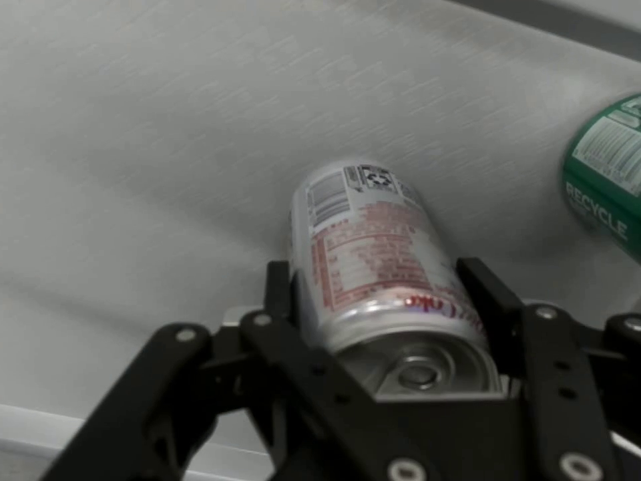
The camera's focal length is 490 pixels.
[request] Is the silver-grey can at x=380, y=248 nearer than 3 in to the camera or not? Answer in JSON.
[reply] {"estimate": false}
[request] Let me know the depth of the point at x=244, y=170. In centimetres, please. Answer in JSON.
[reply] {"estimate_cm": 20.7}
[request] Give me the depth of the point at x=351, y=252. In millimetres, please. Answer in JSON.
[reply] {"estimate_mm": 147}
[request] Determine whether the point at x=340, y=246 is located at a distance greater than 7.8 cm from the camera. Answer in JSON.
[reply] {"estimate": true}
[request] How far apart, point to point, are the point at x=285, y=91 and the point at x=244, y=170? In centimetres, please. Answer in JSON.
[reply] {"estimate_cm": 3.8}
